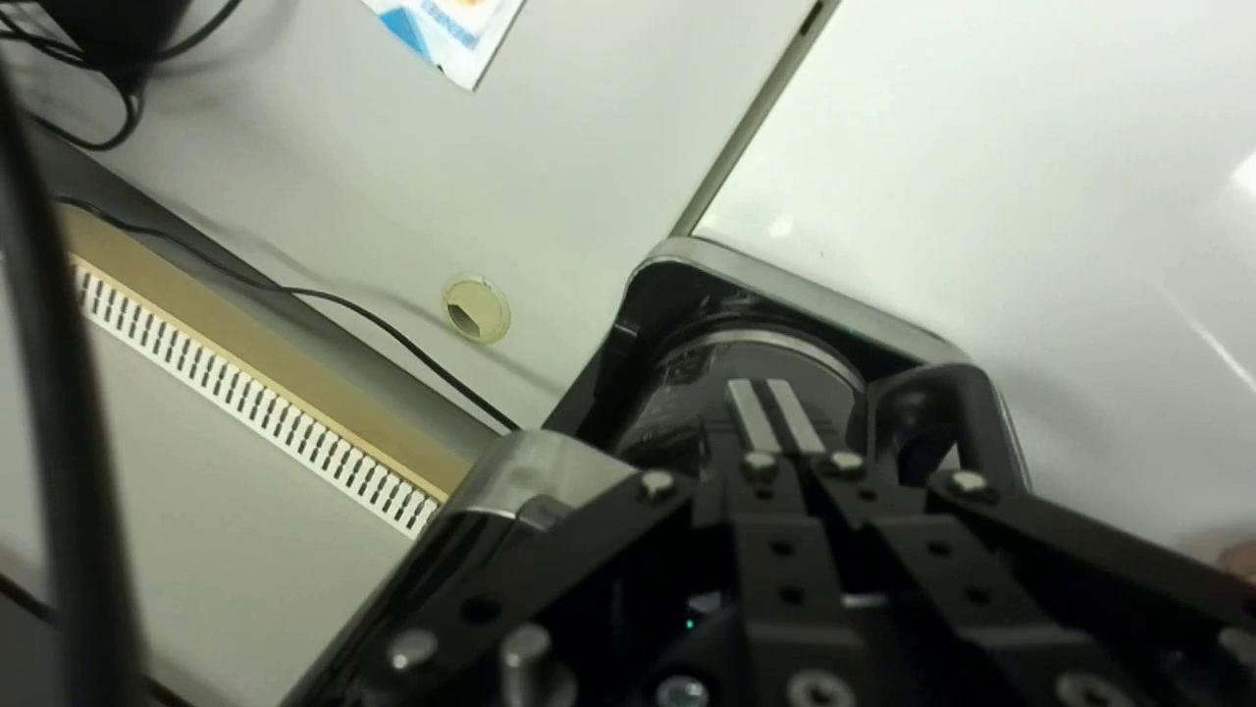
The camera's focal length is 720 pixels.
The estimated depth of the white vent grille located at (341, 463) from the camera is 25 in.
